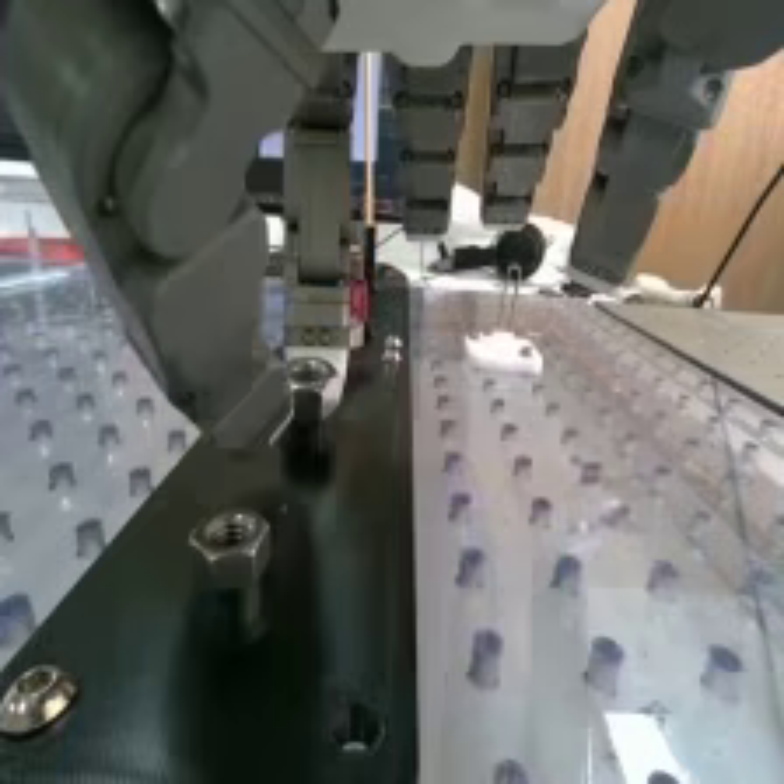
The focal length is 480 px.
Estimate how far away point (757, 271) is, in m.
2.62
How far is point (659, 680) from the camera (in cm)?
9.1
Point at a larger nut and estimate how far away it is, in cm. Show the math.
Position in the image: (236, 544)
Opposite edges: (194, 549), (271, 549)
Apparent size = 271 - 194 = 77 px
Real size ~ 1.3 cm
Distance from the camera = focal length * real size / apparent size = 480 * 1.3 / 77 = 8.1 cm
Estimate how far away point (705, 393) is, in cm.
24.2
